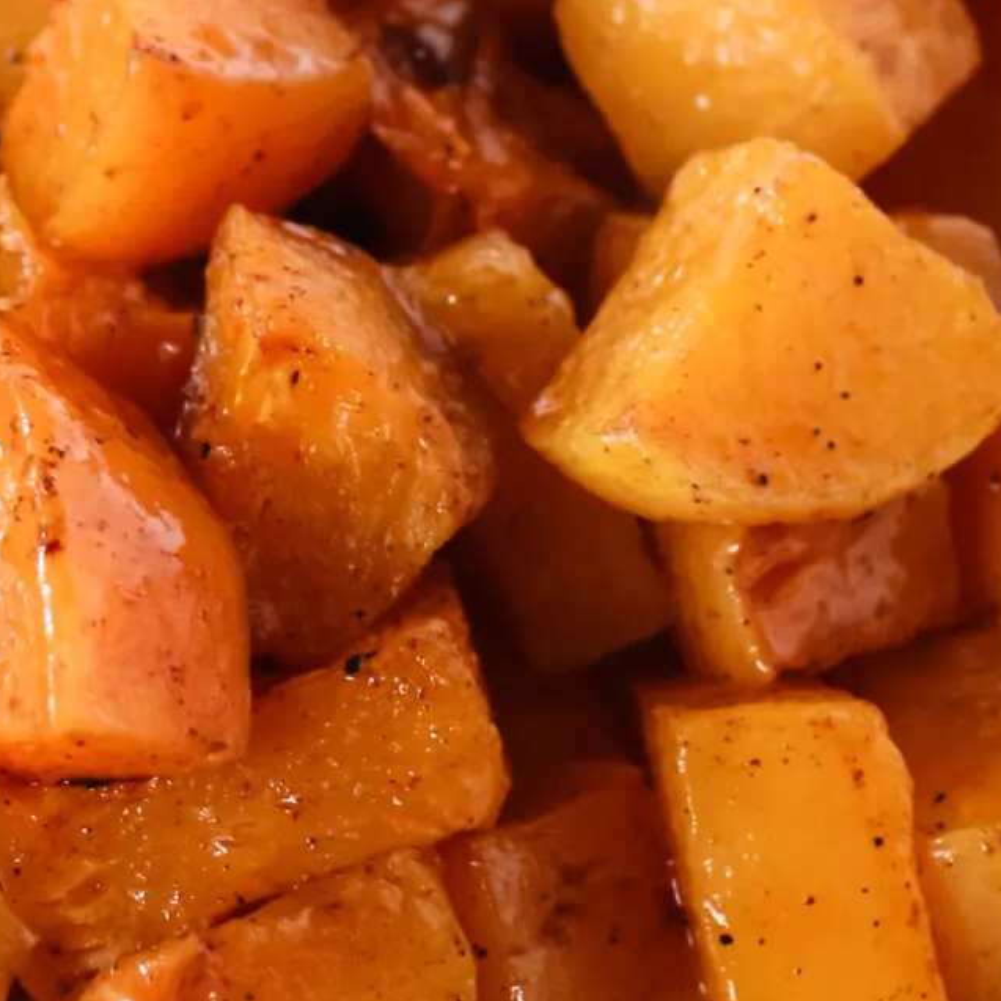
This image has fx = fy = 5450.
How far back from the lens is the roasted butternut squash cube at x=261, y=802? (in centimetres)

36.9

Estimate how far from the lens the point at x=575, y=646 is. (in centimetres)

39.4

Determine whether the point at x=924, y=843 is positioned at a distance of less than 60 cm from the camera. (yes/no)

Yes.

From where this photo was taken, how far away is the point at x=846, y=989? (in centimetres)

37.0

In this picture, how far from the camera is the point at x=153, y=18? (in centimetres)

38.9

